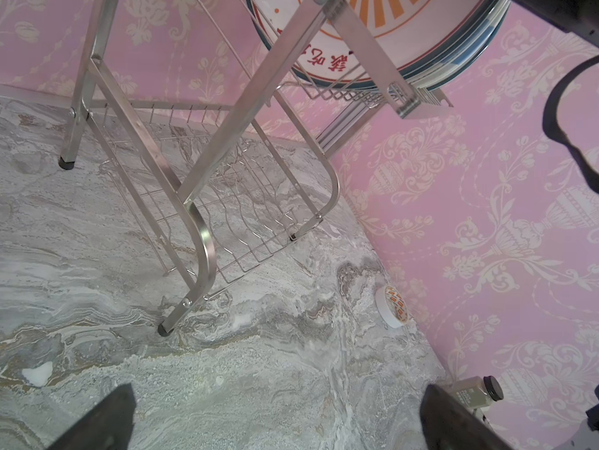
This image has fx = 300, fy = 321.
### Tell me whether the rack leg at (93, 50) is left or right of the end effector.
left

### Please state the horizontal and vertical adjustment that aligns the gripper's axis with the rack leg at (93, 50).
left by 163 mm, then up by 104 mm

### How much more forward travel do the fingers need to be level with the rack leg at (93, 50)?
250 mm

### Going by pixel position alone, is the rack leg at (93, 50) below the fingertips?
no

